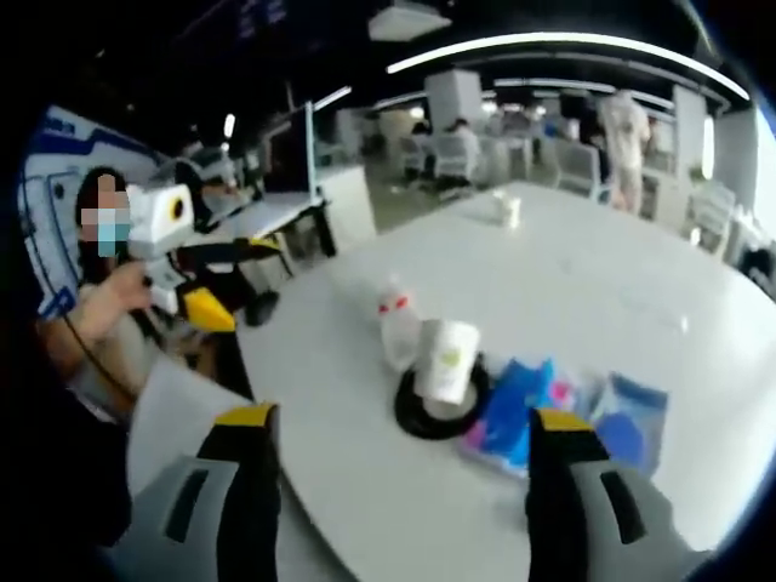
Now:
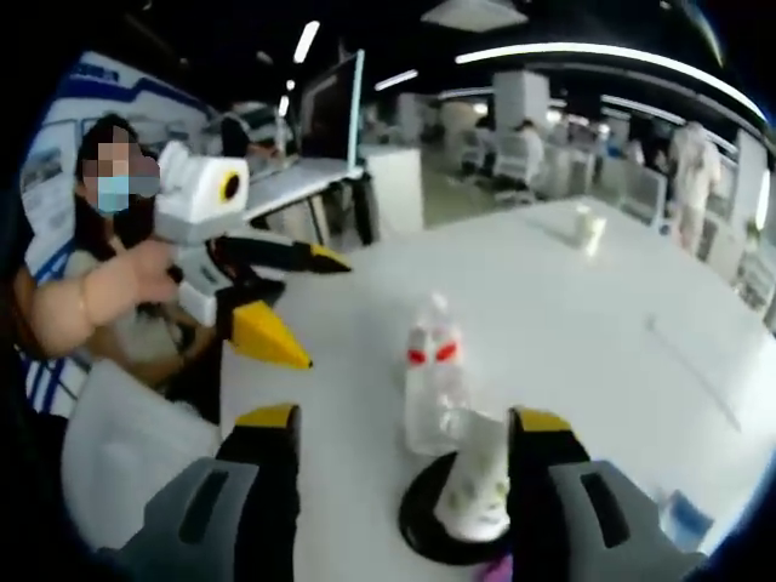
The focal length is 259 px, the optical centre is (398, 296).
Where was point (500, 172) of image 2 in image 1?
[441, 173]
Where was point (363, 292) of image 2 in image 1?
[338, 288]
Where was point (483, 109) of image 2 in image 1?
[419, 113]
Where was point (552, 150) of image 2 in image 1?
[489, 142]
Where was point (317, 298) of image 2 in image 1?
[304, 299]
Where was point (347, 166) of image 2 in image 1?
[310, 197]
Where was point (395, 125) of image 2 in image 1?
[337, 143]
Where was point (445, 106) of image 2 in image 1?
[382, 115]
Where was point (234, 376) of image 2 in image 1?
[254, 363]
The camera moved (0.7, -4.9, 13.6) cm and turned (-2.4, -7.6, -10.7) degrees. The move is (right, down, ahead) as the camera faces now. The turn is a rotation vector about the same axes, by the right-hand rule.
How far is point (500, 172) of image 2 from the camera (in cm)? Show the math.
Same point in image 1: (441, 173)
Lens distortion: too large to triangulate
Depth ~ 255.6 cm
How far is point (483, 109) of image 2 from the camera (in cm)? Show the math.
Same point in image 1: (419, 113)
Lens distortion: too large to triangulate
Depth ~ 354.4 cm
